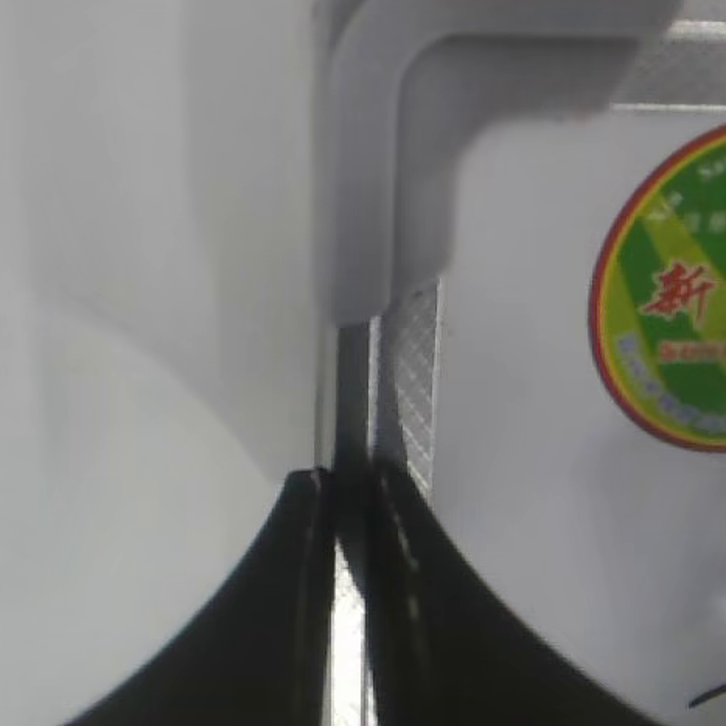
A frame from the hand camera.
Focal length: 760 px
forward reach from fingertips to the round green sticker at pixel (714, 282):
0.018 meters.
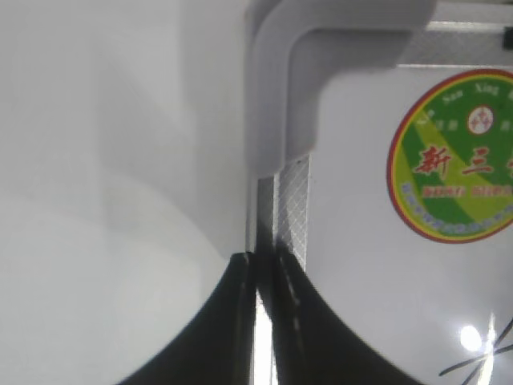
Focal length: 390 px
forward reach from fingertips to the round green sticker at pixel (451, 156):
0.018 meters.
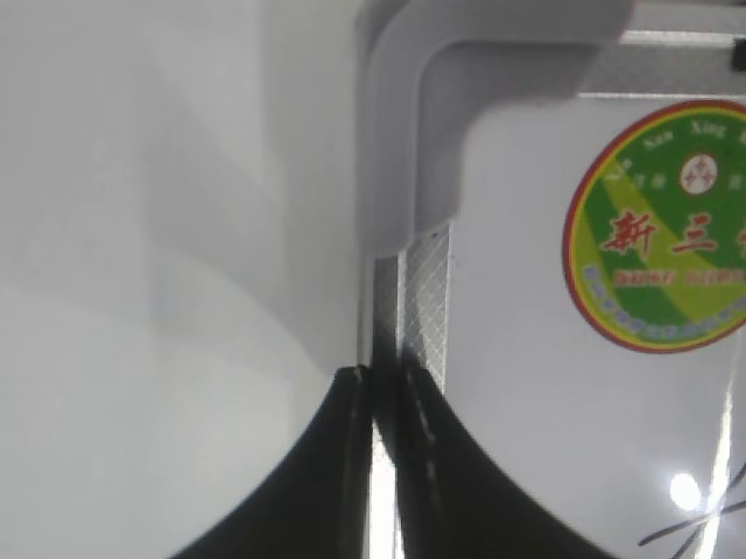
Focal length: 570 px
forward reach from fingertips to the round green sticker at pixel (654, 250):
0.017 meters.
